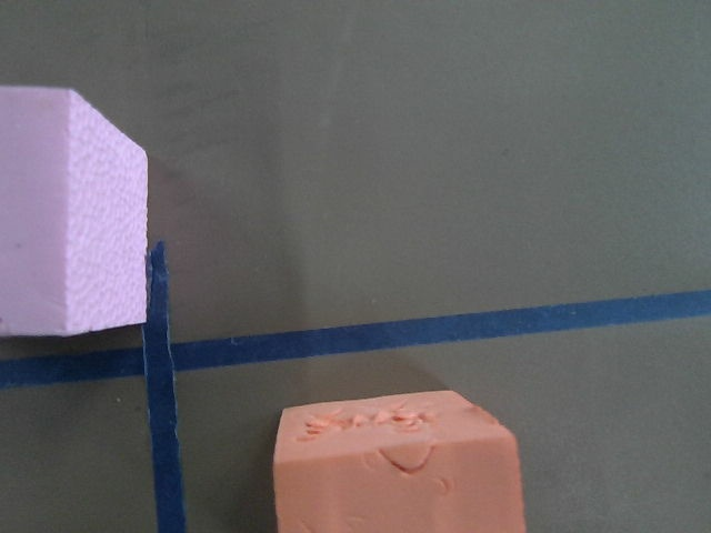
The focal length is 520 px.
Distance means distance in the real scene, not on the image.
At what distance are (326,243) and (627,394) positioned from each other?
124 mm

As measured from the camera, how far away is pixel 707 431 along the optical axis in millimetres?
193

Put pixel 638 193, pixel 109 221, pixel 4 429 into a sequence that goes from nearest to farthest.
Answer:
pixel 109 221 → pixel 4 429 → pixel 638 193

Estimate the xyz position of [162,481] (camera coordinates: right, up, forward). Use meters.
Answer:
(-0.065, -0.072, 0.175)

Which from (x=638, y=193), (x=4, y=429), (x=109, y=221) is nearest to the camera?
(x=109, y=221)

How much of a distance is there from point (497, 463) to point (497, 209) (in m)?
0.096

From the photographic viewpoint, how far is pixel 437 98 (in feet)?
0.619

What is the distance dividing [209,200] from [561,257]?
0.423 ft

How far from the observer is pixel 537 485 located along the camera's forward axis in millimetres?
186

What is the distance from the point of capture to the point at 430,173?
187 millimetres

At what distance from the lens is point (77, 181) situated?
12.3 centimetres

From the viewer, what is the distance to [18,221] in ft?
0.376

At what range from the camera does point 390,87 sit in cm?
18.7

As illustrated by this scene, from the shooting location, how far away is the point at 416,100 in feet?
0.617

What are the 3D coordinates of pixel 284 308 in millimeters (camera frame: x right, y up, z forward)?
(-25, -14, 180)

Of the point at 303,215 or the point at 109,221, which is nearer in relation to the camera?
the point at 109,221

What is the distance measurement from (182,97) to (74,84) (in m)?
0.037

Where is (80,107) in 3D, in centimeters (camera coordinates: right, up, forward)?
(-6.6, 3.9, 12.4)

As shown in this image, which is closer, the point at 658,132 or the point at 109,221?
the point at 109,221

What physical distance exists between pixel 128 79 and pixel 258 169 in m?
0.055

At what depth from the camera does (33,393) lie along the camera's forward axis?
17.2cm

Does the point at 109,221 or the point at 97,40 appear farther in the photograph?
the point at 97,40

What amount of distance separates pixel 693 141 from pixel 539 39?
7.2 cm
